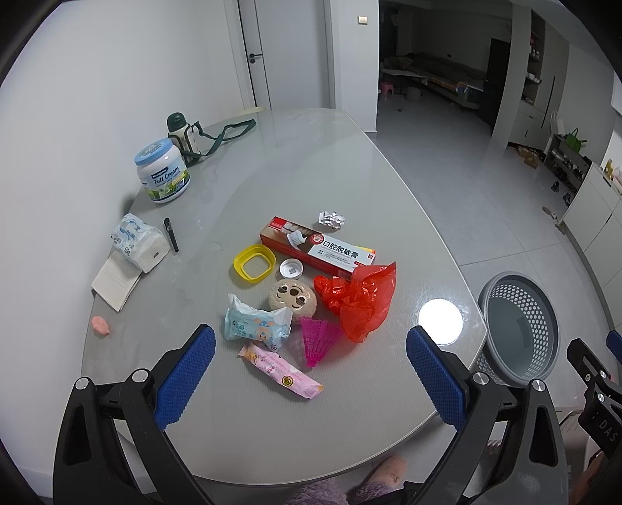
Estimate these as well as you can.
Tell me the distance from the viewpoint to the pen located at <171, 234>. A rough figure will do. 0.50 meters
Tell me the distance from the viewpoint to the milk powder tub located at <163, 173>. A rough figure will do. 0.52 meters
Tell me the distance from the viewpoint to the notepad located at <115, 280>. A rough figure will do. 0.43 meters
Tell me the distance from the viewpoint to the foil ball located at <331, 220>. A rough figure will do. 0.46 meters
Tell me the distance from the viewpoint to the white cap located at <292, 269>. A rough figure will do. 0.42 meters
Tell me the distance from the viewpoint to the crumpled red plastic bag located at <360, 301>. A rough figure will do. 0.29 meters
